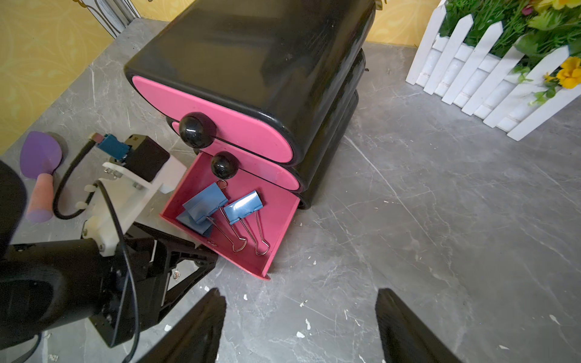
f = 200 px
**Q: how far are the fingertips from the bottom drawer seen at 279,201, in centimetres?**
Around 21.1 cm to the bottom drawer seen at 279,201.

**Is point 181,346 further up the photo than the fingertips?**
No.

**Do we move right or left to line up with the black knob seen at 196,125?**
For the black knob seen at 196,125, it's left.

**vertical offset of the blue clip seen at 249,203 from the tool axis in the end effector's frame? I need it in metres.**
The TCP, moving up or down in the tool frame to center on the blue clip seen at 249,203, needs to go 0.069 m down.

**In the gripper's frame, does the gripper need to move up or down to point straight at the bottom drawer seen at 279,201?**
In the tool frame, pointing straight at the bottom drawer seen at 279,201 requires the gripper to move down.

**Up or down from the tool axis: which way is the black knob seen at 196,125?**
For pointing at the black knob seen at 196,125, the required vertical shift in the gripper's own frame is up.

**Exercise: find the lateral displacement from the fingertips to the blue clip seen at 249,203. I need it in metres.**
Estimate: 0.069 m to the left.

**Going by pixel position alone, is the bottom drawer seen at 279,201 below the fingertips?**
No.

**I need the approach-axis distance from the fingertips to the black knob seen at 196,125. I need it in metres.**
Something like 0.117 m.

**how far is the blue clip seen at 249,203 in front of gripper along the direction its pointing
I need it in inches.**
I'd say 7.4 in.

